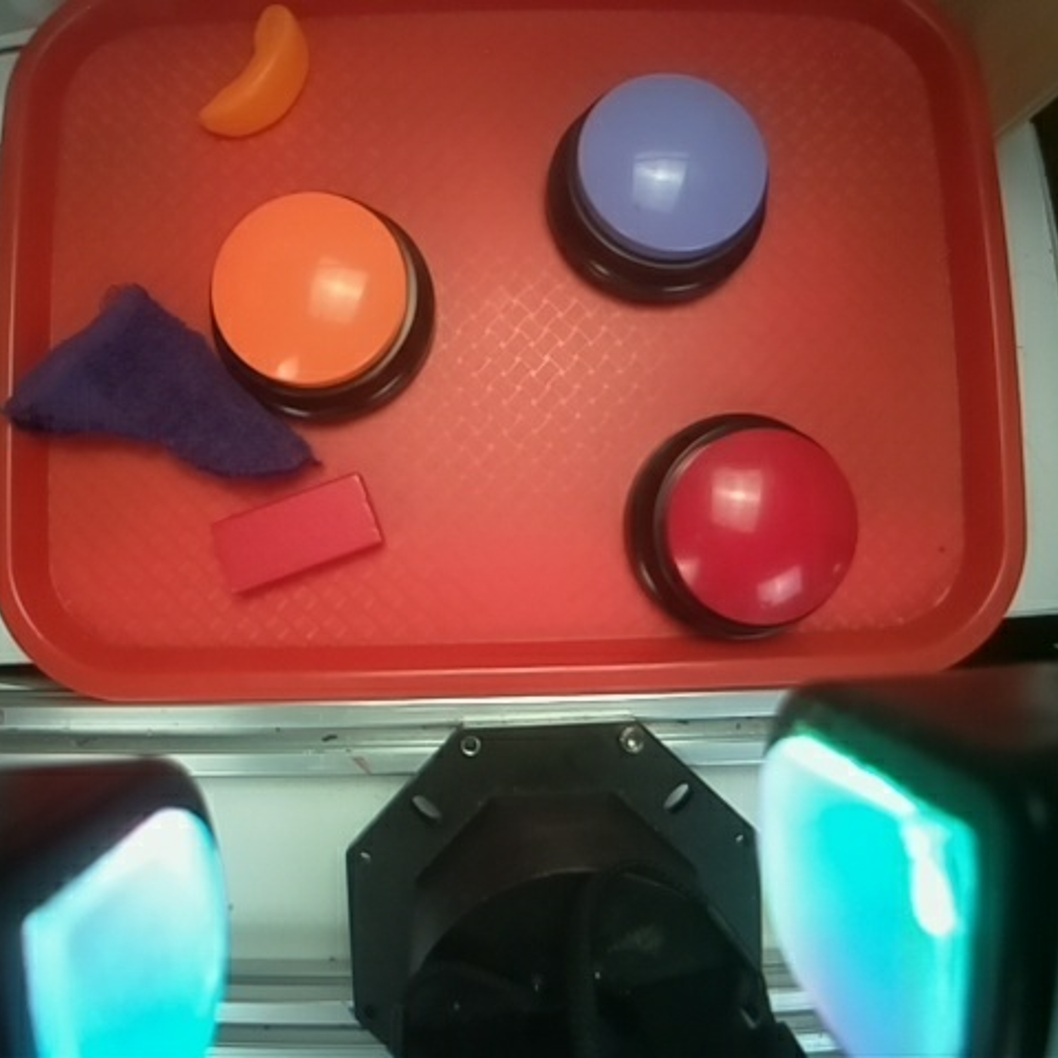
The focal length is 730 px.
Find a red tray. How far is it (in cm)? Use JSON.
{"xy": [486, 638], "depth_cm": 29.0}
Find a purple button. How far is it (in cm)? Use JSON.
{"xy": [664, 173], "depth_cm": 26.4}
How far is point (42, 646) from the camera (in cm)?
27.6
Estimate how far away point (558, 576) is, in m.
0.290
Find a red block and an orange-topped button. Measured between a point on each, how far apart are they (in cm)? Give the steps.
Red block: pixel (298, 532), depth ≈ 28.3 cm
Orange-topped button: pixel (316, 298), depth ≈ 25.7 cm
Difference in the image plane ≈ 8.4 cm
Depth difference = 28.3 - 25.7 = 2.6 cm
Straight-line distance = sqrt(difference in the image plane^2 + depth difference^2) = sqrt(8.4^2 + 2.6^2) = 8.8 cm
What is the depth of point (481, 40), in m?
0.298
